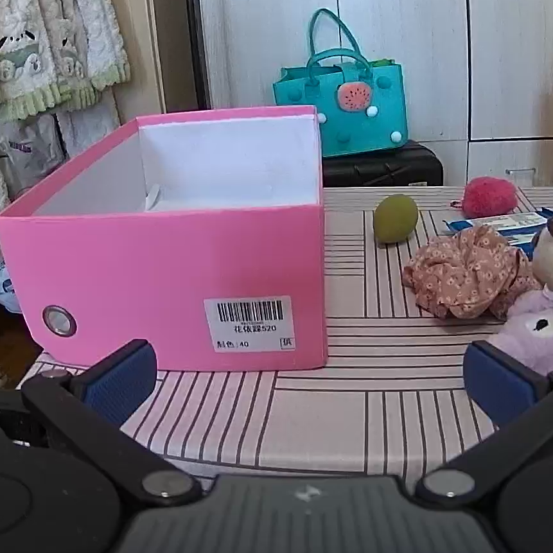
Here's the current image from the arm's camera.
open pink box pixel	(175, 280)
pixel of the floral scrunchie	(464, 274)
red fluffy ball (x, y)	(489, 195)
